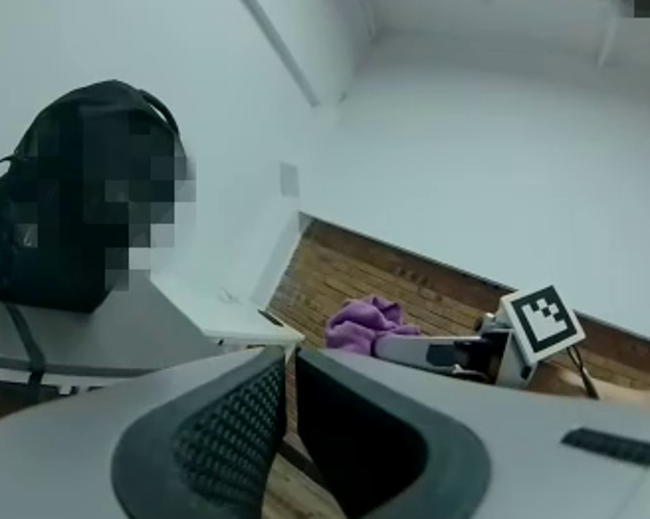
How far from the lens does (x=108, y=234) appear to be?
49.6 cm

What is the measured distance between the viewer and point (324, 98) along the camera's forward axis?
6.053 ft

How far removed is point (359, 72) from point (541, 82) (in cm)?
130.3

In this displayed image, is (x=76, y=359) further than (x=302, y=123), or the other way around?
(x=302, y=123)

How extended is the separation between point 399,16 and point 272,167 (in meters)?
1.595

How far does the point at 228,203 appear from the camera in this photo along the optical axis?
63.22 inches

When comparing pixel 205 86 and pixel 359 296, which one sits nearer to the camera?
pixel 205 86

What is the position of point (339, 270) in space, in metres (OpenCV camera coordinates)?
(0.094, 0.070, 1.902)

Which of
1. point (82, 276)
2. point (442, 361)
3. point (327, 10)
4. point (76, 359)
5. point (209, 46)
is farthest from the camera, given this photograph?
point (327, 10)

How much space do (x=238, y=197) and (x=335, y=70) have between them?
3.752 ft

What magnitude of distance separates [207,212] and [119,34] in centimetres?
95.4

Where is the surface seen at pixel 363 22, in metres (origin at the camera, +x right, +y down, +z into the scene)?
(0.341, -1.774, 1.834)

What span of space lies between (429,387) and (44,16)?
4.215 ft

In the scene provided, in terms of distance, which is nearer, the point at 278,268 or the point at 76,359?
the point at 76,359

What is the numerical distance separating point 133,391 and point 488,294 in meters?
1.768

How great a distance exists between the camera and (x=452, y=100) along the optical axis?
1703mm

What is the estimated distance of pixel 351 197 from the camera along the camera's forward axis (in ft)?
5.998

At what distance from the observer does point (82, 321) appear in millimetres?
540

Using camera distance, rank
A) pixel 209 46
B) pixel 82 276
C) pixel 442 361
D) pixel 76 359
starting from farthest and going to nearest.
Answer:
pixel 209 46 > pixel 82 276 > pixel 76 359 > pixel 442 361

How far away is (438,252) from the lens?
158.7 centimetres

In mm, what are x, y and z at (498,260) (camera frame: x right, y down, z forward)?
(892, 28, 1465)

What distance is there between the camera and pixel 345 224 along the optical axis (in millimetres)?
1807

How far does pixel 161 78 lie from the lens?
38.26 inches
